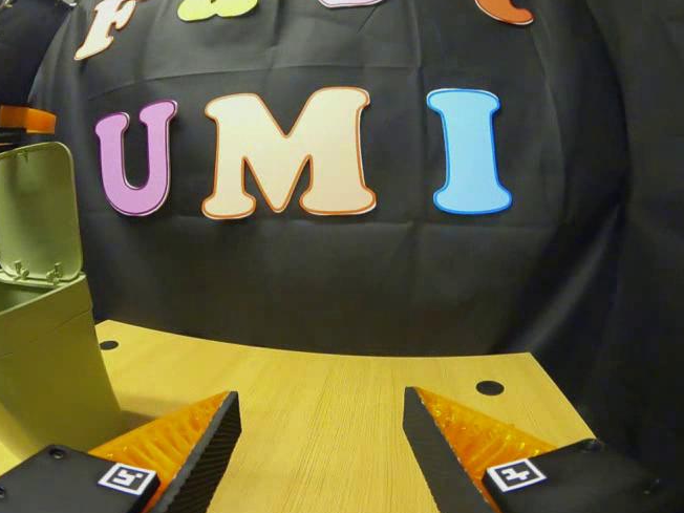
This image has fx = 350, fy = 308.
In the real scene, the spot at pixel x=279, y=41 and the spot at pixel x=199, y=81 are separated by 9.0 inches, point to point.
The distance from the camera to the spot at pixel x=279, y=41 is 25.5 inches.
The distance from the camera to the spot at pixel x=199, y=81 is 26.4 inches.
